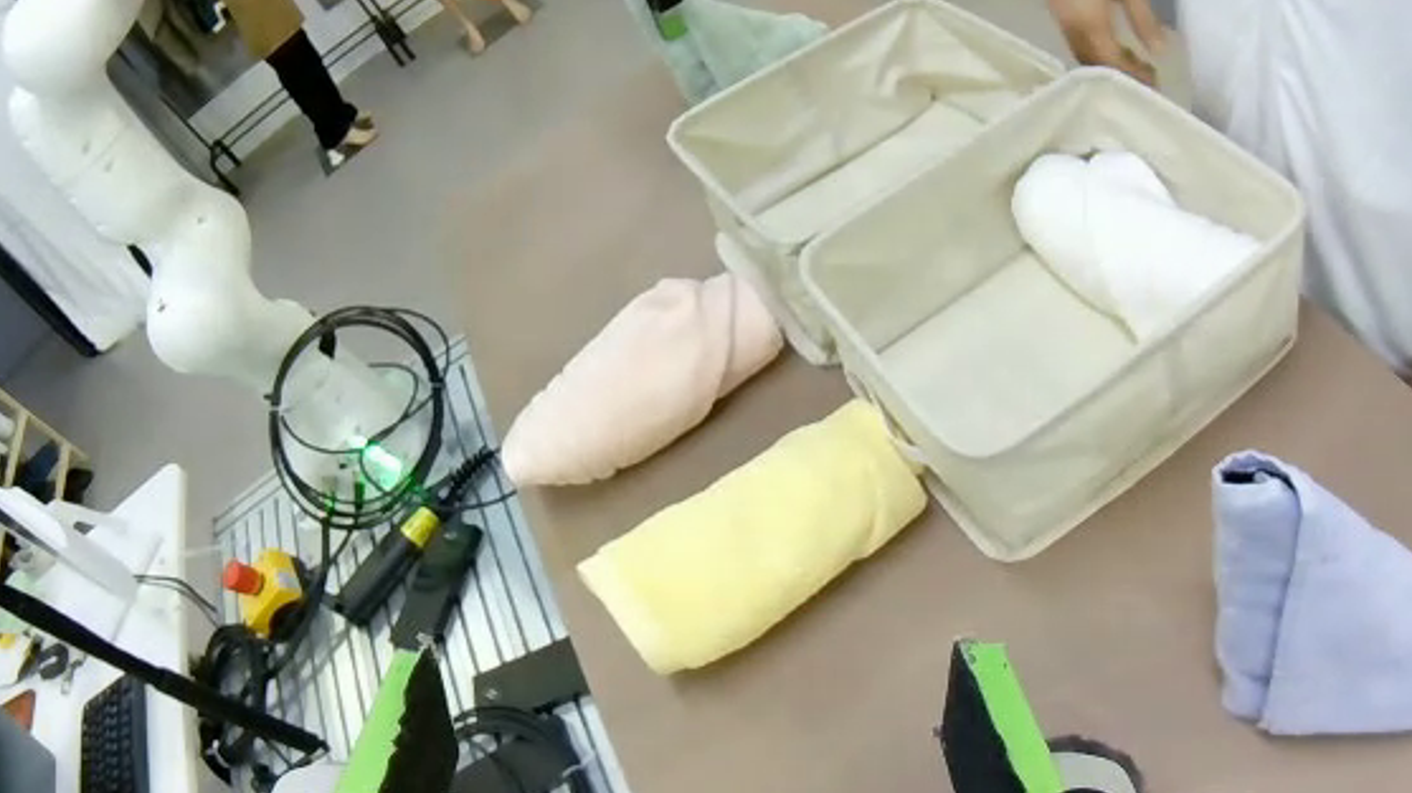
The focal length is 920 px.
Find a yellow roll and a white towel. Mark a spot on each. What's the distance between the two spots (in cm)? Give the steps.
Yellow roll: pixel (731, 558), depth ≈ 57.5 cm
White towel: pixel (1101, 221), depth ≈ 58.8 cm
Offset across the image ≈ 34.1 cm
Depth offset = 58.8 − 57.5 = 1.3 cm
Straight-line distance = √(offset across the image² + depth offset²) = √(34.1² + 1.3²) = 34.1 cm
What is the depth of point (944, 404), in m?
0.656
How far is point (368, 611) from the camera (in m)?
0.962
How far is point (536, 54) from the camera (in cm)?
339.0
